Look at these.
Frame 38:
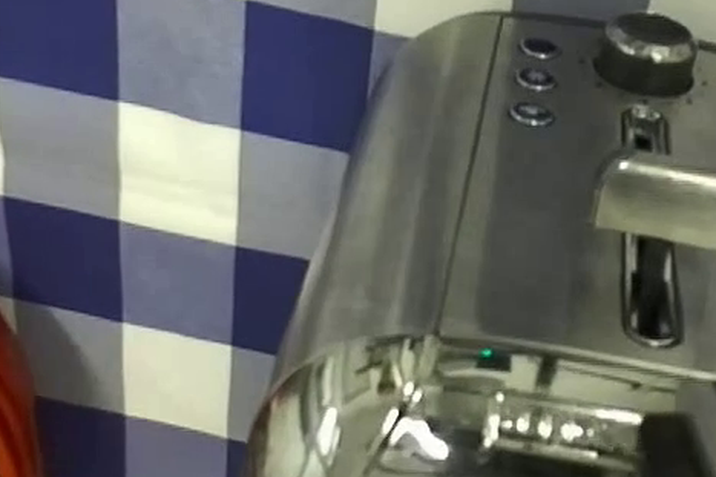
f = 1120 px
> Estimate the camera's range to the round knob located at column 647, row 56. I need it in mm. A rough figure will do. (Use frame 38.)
Close to 287 millimeters.
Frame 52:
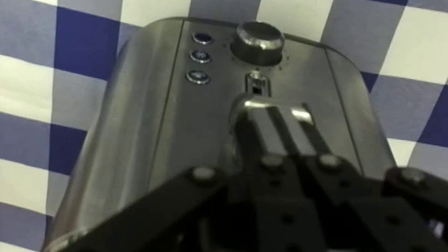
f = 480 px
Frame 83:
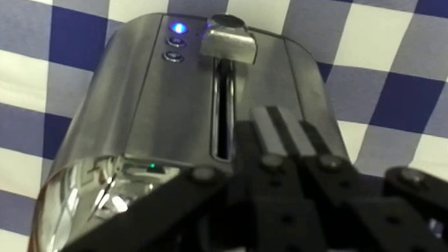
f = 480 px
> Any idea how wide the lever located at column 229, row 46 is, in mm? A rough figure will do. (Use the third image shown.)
I'd say 30 millimeters.
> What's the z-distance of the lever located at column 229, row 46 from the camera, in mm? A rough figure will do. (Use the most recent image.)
It's roughly 271 millimeters from the lens.
